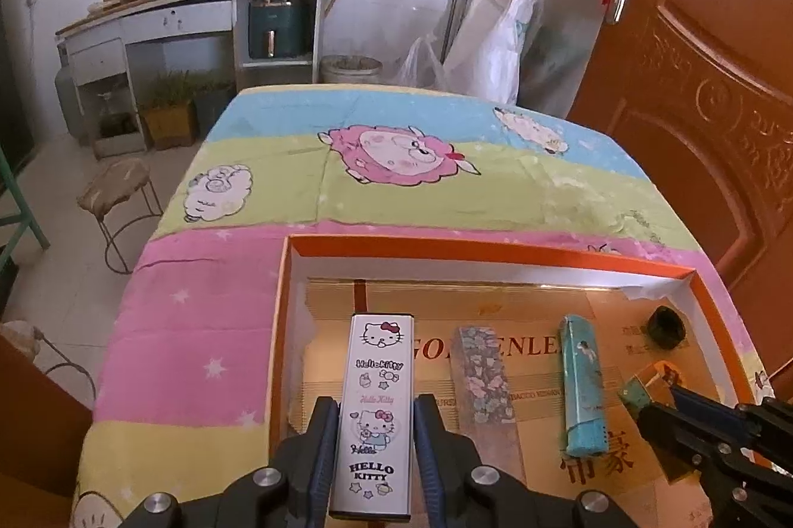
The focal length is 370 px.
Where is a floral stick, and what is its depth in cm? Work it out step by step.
Position in the image: (481, 376)
Opposite edges: (457, 408), (511, 399)
Size in the image = √((511 - 457)² + (408 - 399)²) = 55 px
Real size ≈ 2.3 cm
Distance from the camera = focal length · real size / size in the image = 370 · 2.3 / 55 = 15.5 cm
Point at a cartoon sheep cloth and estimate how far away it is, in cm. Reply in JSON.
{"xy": [399, 159], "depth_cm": 28.2}
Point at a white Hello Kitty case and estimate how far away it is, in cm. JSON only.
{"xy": [376, 415], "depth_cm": 11.6}
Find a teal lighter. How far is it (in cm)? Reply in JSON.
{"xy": [581, 385], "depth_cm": 15.7}
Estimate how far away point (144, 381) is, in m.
0.15
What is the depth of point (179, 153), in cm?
136.0
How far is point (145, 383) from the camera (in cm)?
14.7
